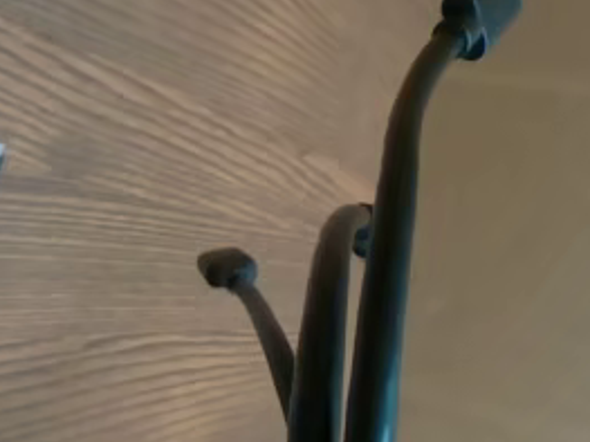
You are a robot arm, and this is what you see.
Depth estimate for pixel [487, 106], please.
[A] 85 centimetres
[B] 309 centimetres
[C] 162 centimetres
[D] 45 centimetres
A
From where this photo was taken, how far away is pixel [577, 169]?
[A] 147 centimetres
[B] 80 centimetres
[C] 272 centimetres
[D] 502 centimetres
B
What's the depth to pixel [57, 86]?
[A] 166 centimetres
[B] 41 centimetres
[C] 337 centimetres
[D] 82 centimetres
B
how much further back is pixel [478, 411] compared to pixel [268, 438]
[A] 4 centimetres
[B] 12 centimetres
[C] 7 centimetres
B
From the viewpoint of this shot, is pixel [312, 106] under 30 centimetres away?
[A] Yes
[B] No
B
